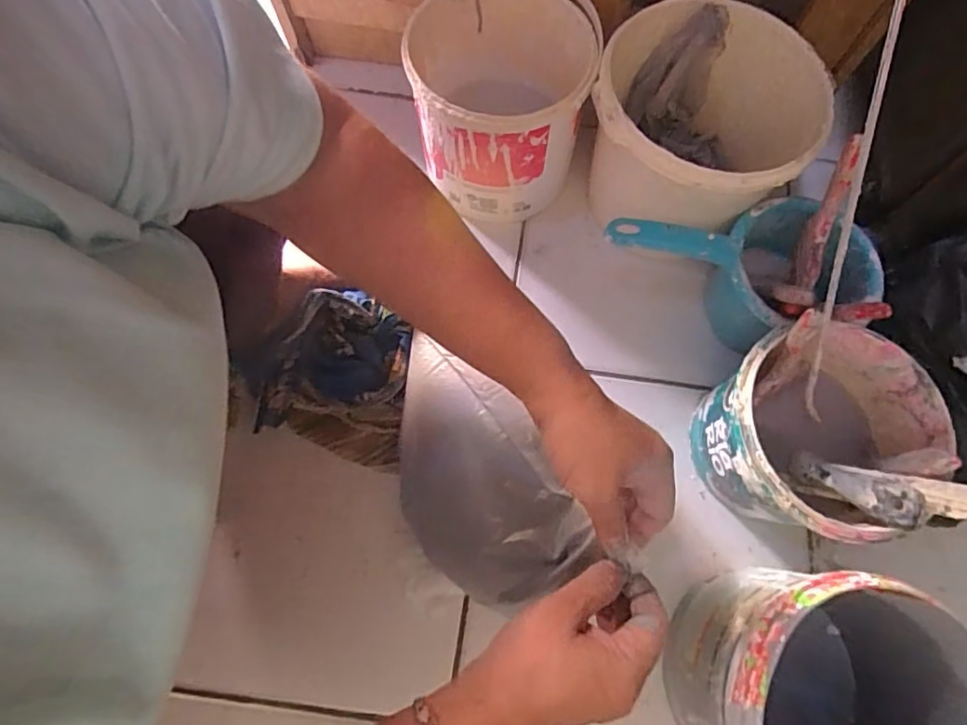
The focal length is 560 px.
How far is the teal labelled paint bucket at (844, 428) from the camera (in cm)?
49.8
